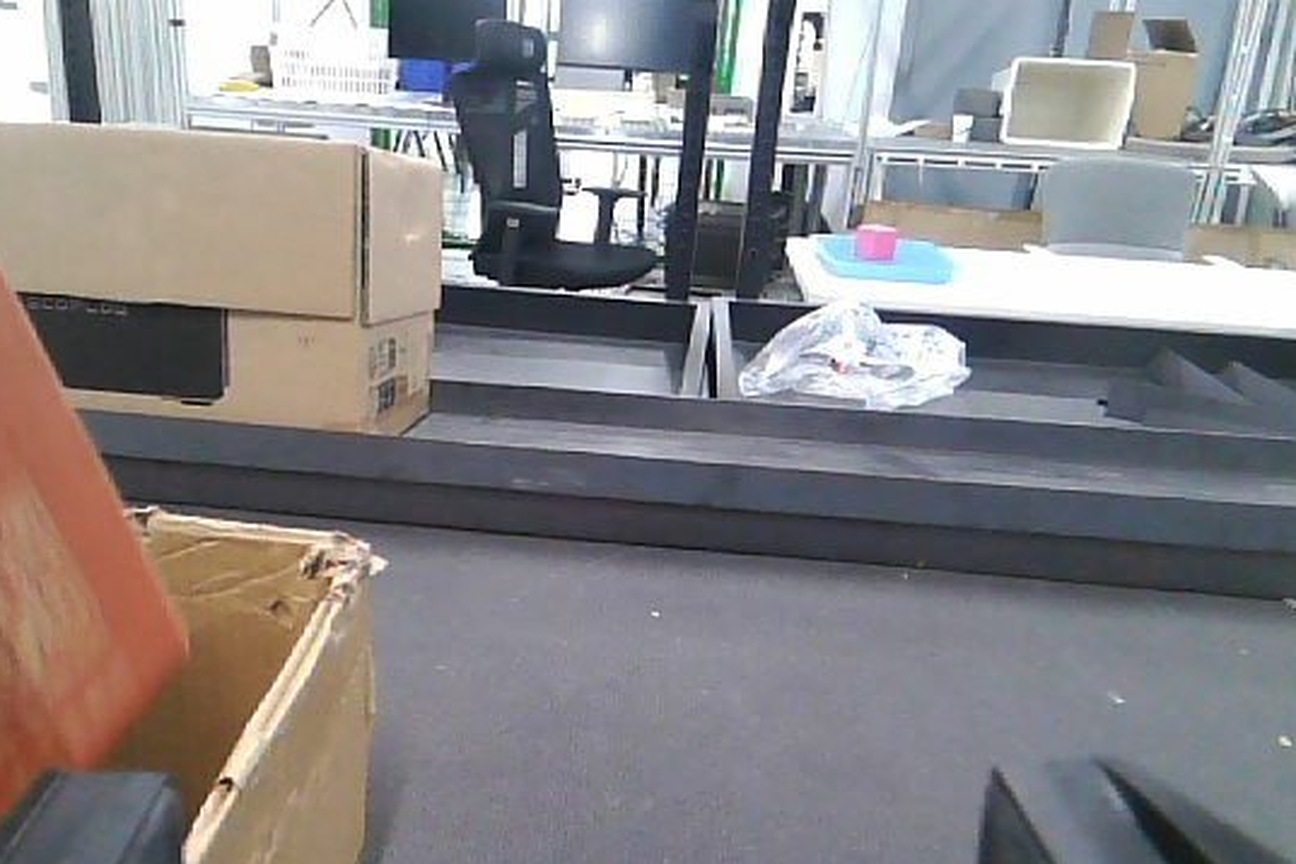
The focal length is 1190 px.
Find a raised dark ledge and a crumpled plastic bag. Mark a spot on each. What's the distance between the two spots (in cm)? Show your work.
Raised dark ledge: at (761, 464), depth ≈ 90.5 cm
Crumpled plastic bag: at (860, 355), depth ≈ 160.5 cm
Difference across the image ≈ 30.6 cm
Depth difference = 160.5 - 90.5 = 70.0 cm
Distance = sqrt(difference across the image^2 + depth difference^2) = sqrt(30.6^2 + 70.0^2) = 76.4 cm
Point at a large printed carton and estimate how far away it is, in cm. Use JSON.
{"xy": [109, 247], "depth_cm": 91.9}
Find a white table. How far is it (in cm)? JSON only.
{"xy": [1072, 281], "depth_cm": 218.0}
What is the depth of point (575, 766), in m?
0.67
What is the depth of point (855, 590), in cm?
89.0
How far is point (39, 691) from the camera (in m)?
0.32
